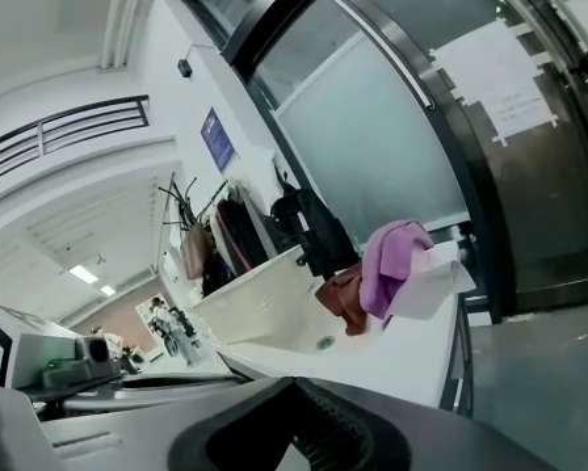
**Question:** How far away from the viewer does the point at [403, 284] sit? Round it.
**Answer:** 35 centimeters

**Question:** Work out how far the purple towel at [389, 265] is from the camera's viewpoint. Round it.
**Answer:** 36 centimeters

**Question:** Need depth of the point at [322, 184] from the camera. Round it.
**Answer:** 149 centimeters

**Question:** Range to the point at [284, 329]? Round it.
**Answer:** 44 centimeters

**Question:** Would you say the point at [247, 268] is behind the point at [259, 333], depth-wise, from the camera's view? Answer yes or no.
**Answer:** yes

